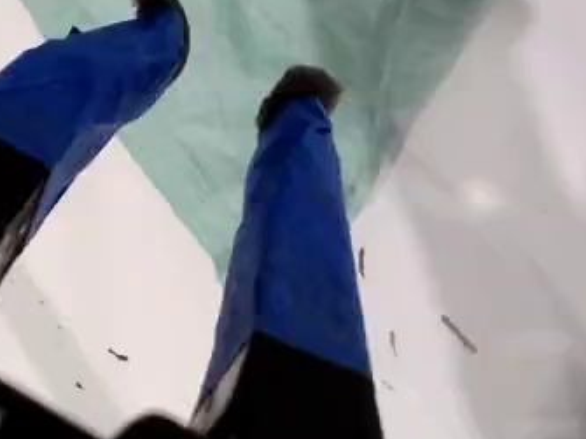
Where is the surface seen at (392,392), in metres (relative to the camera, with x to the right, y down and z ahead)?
(0.038, 0.065, 0.334)

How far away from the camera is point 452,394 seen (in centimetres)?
32.4

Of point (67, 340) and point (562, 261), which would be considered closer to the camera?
point (562, 261)

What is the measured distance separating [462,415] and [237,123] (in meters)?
0.139

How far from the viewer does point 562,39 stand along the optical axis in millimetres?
273

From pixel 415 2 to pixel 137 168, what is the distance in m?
0.142

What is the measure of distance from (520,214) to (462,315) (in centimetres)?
4.4

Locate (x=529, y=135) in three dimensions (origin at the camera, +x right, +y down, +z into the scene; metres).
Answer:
(0.078, -0.028, 0.288)

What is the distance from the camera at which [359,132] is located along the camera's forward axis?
316mm

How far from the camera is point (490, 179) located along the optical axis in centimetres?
29.9

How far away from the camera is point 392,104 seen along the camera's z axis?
1.010 ft

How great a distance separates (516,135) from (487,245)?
0.135 ft

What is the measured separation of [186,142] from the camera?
1.151ft

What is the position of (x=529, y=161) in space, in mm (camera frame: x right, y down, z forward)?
(79, -20, 291)

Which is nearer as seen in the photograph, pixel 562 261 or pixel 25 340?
pixel 562 261

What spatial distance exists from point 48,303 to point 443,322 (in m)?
0.187

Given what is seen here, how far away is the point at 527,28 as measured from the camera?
0.908 feet

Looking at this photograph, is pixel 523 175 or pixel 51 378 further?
pixel 51 378

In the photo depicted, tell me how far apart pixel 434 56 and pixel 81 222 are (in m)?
0.179

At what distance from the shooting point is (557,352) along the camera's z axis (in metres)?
0.303

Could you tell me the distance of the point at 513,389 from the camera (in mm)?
314
